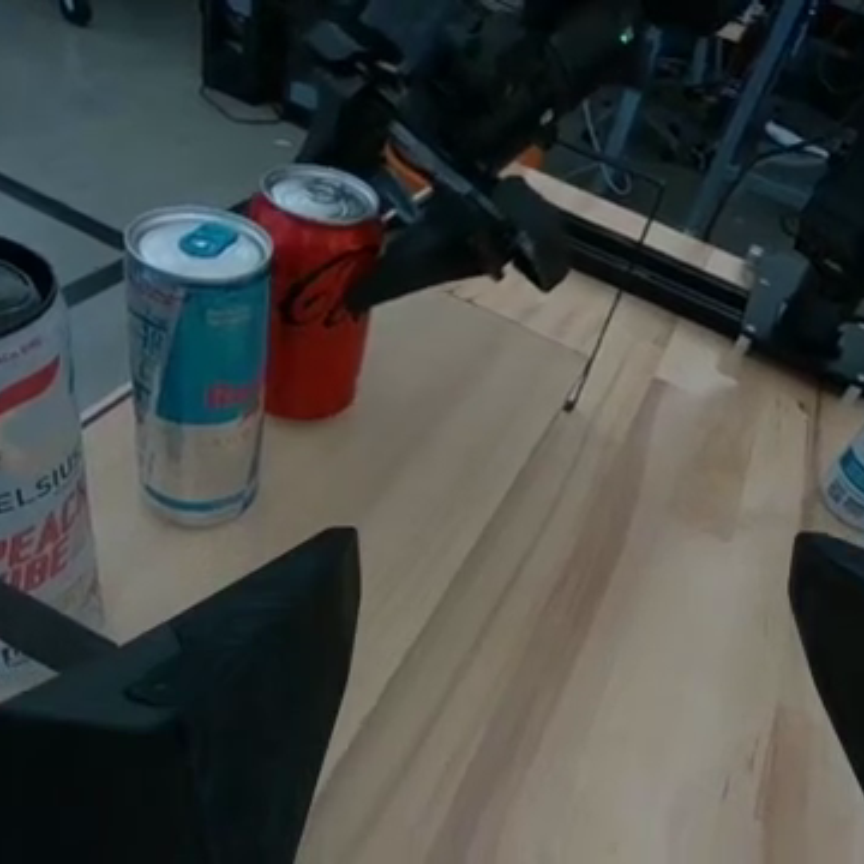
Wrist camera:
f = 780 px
Q: Is the canned beverage at (198, 250) narrower than a width of 1 inch?
A: no
Q: Should the canned beverage at (198, 250) be moved right or left so that it lands in the horizontal middle of the photo?
A: right
